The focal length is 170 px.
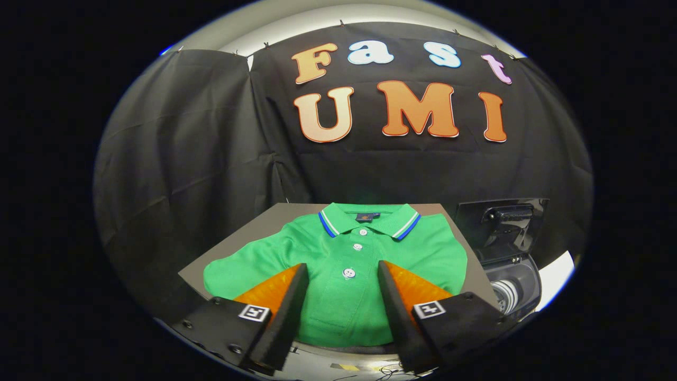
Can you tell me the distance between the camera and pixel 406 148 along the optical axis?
0.783m

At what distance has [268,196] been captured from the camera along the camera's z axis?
966 mm

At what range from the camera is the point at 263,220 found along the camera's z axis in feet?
1.127

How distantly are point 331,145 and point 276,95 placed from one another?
516mm

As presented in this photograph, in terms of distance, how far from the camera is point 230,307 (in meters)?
0.057

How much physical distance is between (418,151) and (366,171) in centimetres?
29.7

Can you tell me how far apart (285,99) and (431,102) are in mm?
789

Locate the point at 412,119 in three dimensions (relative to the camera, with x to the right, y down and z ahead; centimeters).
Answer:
(33.5, -42.8, 70.5)

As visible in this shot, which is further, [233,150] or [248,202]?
[248,202]

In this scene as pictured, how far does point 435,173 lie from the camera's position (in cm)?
79.2

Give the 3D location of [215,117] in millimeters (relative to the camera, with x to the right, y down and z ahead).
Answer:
(-639, -461, 592)

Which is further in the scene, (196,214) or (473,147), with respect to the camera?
(473,147)

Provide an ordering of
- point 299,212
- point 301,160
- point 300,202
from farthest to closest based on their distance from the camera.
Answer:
1. point 300,202
2. point 301,160
3. point 299,212

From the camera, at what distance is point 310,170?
39.77 inches

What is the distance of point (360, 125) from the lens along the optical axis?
792 mm

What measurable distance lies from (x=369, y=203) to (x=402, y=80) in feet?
2.617

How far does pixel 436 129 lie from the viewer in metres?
0.691
